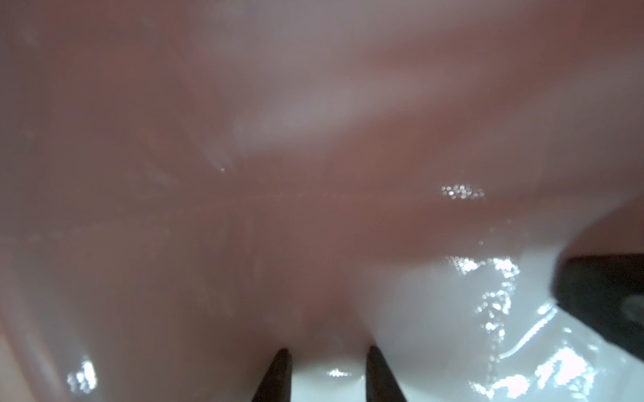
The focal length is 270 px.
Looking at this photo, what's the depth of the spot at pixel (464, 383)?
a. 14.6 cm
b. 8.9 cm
b
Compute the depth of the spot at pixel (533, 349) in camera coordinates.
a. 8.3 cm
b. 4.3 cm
a
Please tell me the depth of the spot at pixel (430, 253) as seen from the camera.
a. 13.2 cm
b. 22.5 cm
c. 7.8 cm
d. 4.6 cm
c
